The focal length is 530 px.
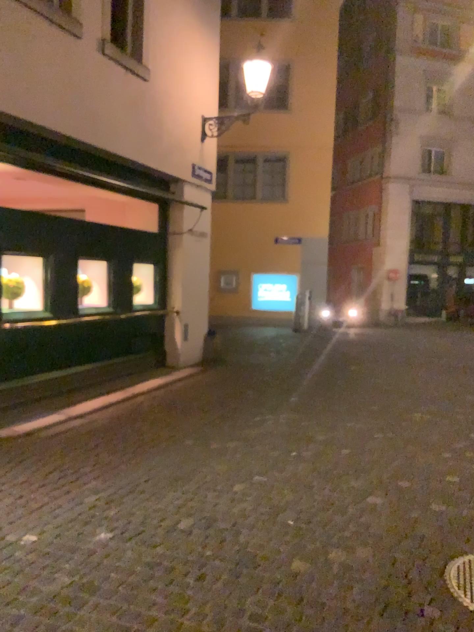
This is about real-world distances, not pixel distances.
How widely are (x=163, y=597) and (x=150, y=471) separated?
1702 mm

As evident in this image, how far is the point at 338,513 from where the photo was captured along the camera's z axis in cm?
344

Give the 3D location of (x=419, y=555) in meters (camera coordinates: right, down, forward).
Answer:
(1.02, 1.37, 2.97)

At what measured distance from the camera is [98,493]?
12.3ft

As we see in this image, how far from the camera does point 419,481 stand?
400 cm

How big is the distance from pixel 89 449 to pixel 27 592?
7.00 feet

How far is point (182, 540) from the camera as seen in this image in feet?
10.1

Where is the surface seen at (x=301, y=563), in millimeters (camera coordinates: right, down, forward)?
(348, 1355, 2844)

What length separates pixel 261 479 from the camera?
4016mm

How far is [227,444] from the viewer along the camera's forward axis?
4.87m

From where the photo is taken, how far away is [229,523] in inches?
129

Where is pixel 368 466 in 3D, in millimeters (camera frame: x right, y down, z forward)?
(1059, 1266, 4281)

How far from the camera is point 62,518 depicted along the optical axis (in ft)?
11.1

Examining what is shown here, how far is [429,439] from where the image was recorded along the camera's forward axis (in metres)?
4.93
